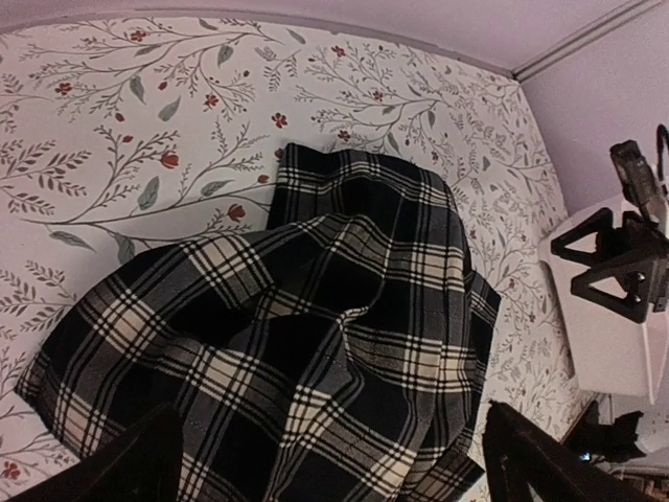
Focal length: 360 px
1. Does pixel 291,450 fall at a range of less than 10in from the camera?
yep
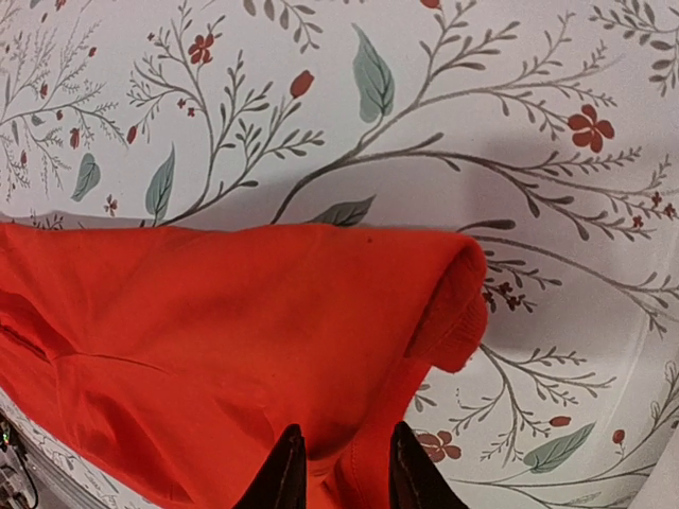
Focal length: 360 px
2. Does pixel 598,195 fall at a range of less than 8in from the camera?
yep
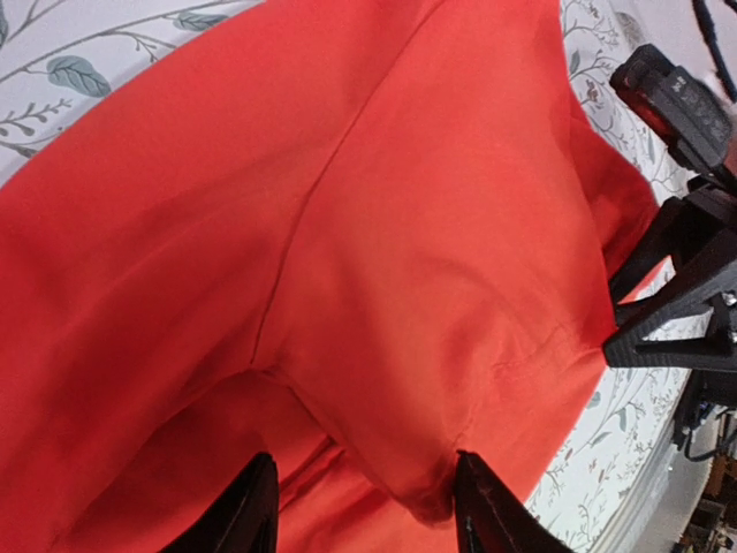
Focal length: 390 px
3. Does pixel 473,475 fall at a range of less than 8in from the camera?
yep
